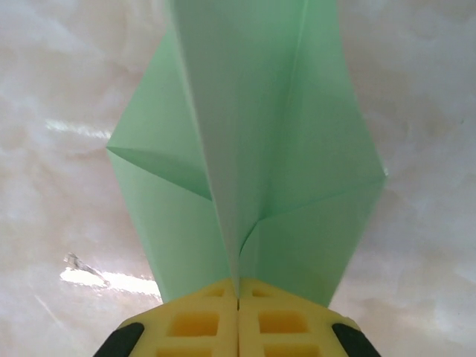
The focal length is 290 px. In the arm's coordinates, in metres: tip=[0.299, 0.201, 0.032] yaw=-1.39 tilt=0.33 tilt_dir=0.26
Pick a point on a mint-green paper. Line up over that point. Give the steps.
Mint-green paper: at (245, 158)
Going straight down, the gripper lands at: (241, 268)
Gap right in the image ≈ 0.002 m
Gap up in the image ≈ 0.042 m
Image right, in the arm's axes = (cos(yaw), sin(yaw)) = (cos(-1.39), sin(-1.39)) = (0.180, -0.984)
Image up, in the arm's axes = (-sin(yaw), cos(yaw)) = (0.984, 0.180)
Move = gap right * image right + gap up * image up = 0.002 * (0.180, -0.984) + 0.042 * (0.984, 0.180) = (0.042, 0.006) m
Goal = tip + move = (0.299, 0.201) + (0.042, 0.006) = (0.341, 0.207) m
Distance to move = sqrt(0.042^2 + 0.006^2) = 0.042 m
Already lined up (within 0.02 m)? 0.042 >= 0.02, so no
